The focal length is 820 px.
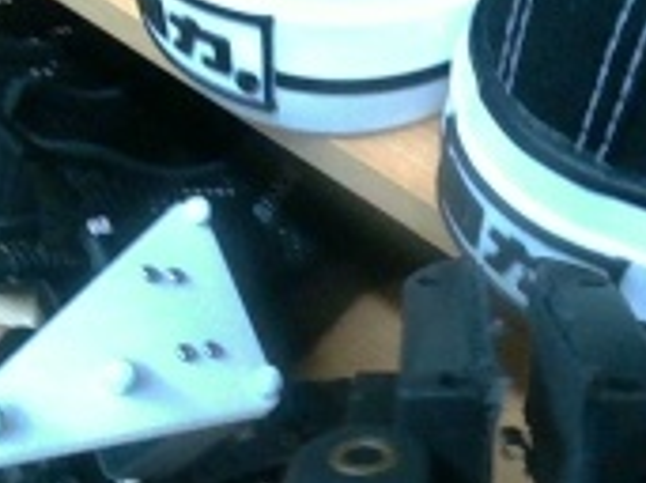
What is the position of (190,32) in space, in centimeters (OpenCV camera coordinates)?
(-2.0, -3.2, 13.3)

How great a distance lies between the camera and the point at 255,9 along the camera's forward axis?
12.4 cm

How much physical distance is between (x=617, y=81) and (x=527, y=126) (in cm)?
1.4

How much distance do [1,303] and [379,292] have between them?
157 millimetres

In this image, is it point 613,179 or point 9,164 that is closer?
point 613,179

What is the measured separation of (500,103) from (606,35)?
0.019 m

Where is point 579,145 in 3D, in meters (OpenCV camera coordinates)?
(0.033, -0.012, 0.103)

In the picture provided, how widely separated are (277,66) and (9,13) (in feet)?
0.758

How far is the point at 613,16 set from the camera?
0.306 feet

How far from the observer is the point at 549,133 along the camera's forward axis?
106mm

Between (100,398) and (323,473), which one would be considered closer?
(323,473)

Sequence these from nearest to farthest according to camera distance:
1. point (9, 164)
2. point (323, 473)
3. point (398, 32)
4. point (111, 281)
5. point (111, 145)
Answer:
point (323, 473) < point (398, 32) < point (111, 281) < point (111, 145) < point (9, 164)

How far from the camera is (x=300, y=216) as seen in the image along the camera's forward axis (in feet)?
0.952

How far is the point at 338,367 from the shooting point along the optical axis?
12.70 inches

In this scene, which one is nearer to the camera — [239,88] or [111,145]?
[239,88]

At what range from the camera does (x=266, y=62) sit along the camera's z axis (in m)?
0.129

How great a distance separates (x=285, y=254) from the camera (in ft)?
0.952

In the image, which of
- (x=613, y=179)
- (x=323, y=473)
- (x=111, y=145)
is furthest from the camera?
(x=111, y=145)

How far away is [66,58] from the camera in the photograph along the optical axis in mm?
303

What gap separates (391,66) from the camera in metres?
0.129

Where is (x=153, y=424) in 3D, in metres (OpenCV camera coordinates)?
(-0.032, 0.035, 0.161)

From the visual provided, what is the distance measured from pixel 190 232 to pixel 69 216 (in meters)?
0.041

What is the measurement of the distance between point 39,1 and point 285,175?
128 millimetres
